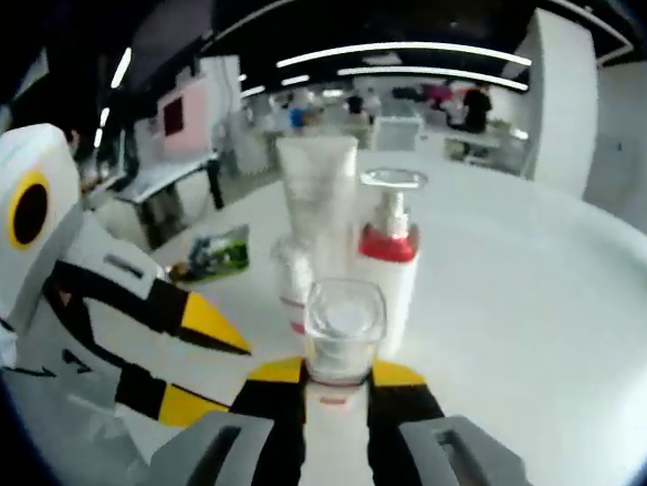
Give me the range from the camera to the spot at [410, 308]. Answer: 24.7 cm.
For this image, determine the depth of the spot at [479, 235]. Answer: 35.9 cm.
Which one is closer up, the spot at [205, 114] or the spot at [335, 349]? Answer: The spot at [335, 349].
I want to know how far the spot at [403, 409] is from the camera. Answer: 6.0 cm.
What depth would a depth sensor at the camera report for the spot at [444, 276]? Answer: 28.4 cm.
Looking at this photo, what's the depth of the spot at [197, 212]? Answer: 178.0 cm.
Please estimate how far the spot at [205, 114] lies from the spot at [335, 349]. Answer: 64.5 cm.
